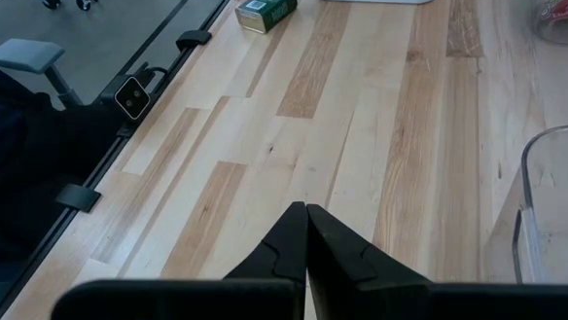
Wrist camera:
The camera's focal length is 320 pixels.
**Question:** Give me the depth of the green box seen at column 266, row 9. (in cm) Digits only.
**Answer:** 46.7

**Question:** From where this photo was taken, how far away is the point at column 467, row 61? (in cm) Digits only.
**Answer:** 36.2

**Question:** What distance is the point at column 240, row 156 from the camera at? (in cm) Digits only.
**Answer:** 35.0

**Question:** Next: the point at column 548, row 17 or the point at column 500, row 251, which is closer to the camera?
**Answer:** point at column 500, row 251

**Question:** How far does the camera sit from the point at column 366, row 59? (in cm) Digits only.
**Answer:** 40.0

